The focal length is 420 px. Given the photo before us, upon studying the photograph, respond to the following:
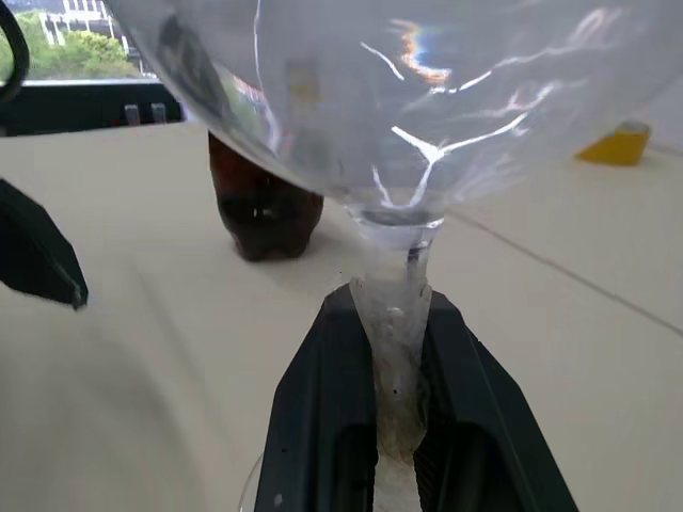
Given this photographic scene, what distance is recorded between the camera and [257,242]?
10.54 inches

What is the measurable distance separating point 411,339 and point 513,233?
296 millimetres

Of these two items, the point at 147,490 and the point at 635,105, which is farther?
the point at 147,490

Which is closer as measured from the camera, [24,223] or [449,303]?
[449,303]

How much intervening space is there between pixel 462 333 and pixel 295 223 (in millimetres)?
204

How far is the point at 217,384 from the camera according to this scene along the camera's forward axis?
0.19 m

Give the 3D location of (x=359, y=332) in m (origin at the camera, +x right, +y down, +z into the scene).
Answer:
(0.004, 0.013, 0.073)

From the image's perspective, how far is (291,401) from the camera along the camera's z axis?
64 mm

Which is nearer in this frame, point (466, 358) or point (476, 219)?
point (466, 358)

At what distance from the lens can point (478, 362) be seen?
0.07 meters

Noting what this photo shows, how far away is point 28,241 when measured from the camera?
4.91 inches

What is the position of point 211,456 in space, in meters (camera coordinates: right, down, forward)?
(-0.048, 0.078, 0.162)

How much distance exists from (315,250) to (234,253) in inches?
2.25

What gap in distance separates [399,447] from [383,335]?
0.02 meters

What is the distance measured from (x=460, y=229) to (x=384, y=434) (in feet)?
0.94

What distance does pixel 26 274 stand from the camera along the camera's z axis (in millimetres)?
125

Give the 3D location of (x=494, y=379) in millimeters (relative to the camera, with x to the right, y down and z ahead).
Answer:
(25, 20, 66)

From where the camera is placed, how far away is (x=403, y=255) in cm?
7.1

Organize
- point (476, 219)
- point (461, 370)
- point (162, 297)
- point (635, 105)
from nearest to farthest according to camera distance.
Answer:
point (461, 370)
point (635, 105)
point (162, 297)
point (476, 219)

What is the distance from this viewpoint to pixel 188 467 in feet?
0.52

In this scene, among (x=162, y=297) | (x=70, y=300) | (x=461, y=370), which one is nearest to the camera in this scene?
(x=461, y=370)

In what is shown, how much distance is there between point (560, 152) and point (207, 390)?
169mm

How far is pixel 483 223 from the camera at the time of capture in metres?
0.35
